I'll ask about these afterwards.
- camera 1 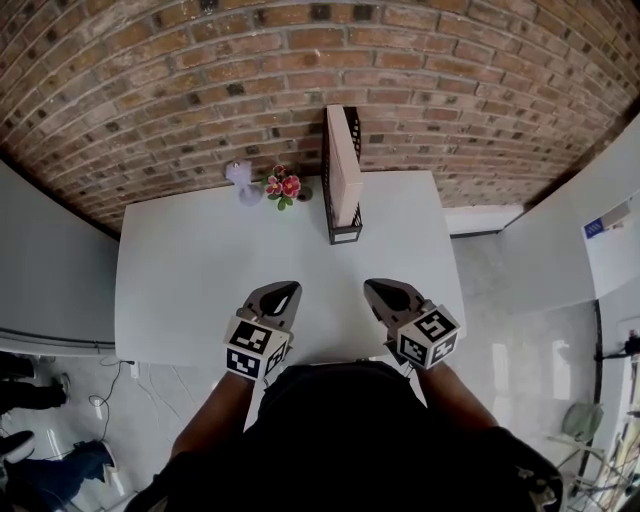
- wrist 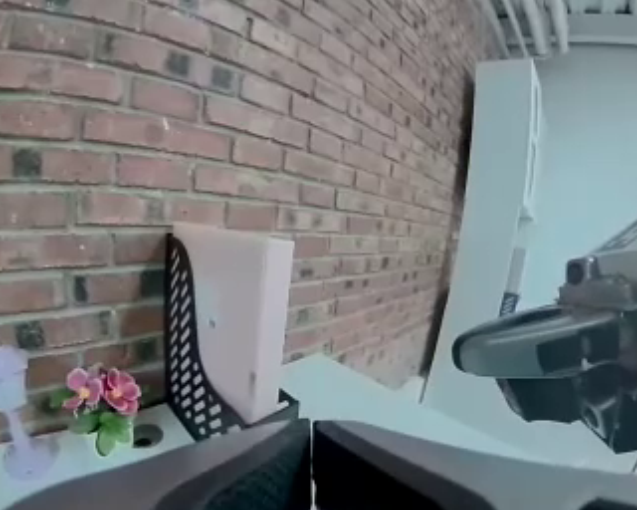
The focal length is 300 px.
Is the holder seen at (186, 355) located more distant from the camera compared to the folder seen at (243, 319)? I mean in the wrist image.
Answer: Yes.
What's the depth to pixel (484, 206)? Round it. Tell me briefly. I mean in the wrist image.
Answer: Close to 123 cm.
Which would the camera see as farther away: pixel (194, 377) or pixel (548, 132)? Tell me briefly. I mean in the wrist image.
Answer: I think pixel (548, 132).
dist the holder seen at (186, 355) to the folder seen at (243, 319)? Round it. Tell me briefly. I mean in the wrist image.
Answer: Approximately 17 cm.
